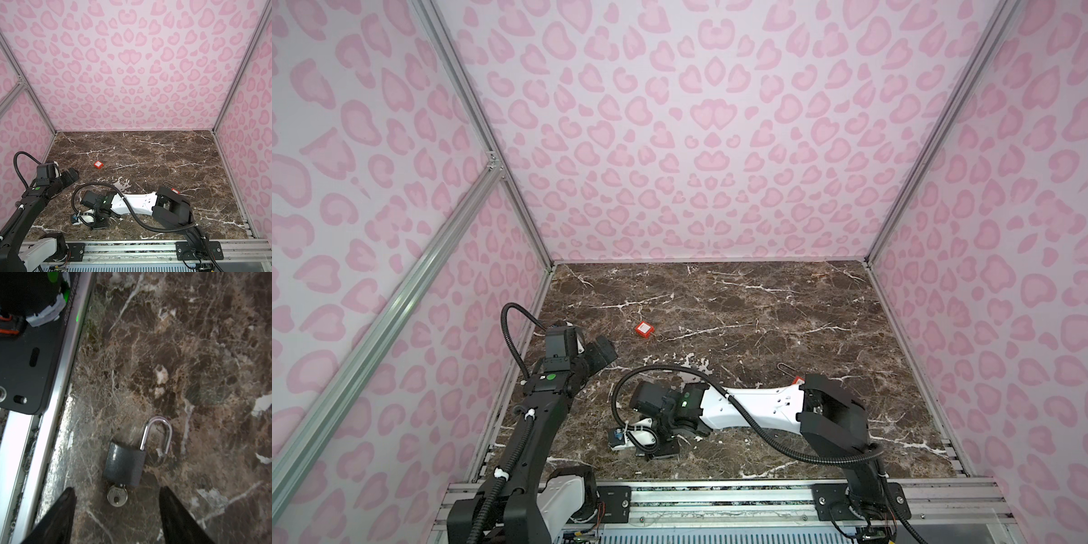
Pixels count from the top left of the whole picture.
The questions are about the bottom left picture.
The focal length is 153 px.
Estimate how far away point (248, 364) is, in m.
0.141
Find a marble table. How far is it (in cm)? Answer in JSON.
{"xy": [230, 366], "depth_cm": 14.1}
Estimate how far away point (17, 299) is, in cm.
10.3
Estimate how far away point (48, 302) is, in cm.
11.8
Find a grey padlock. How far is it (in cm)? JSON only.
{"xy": [125, 464], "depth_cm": 12.2}
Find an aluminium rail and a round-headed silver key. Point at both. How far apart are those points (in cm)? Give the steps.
Aluminium rail: at (32, 437), depth ≈ 13.4 cm
Round-headed silver key: at (117, 494), depth ≈ 13.1 cm
Offset across the image ≈ 8.8 cm
Depth offset = 13.4 - 13.1 = 0.3 cm
Straight-line distance = √(offset across the image² + depth offset²) = √(8.8² + 0.3²) = 8.8 cm
